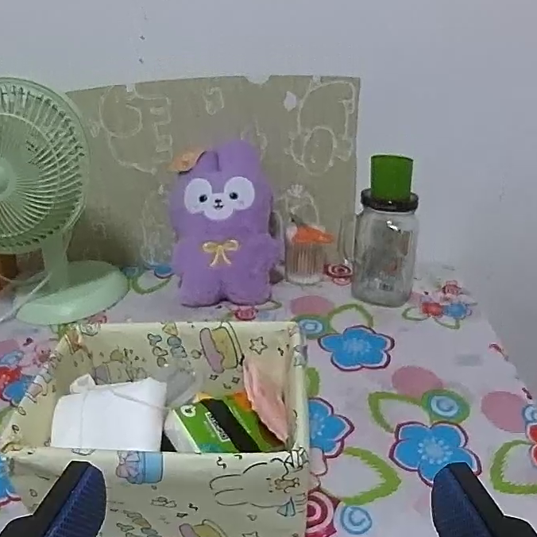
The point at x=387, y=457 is 0.000 m above the work surface.
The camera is 0.296 m above the work surface.
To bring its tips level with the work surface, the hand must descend 0.196 m.
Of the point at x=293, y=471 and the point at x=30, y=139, the point at x=30, y=139 is higher.
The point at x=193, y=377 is 0.052 m above the work surface.
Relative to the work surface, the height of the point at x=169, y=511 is 0.053 m.
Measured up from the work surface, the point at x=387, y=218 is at 0.115 m.
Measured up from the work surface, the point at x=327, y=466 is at 0.000 m.
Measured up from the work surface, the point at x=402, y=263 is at 0.059 m.
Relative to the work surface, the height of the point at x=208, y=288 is 0.026 m.
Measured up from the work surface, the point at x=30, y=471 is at 0.084 m.
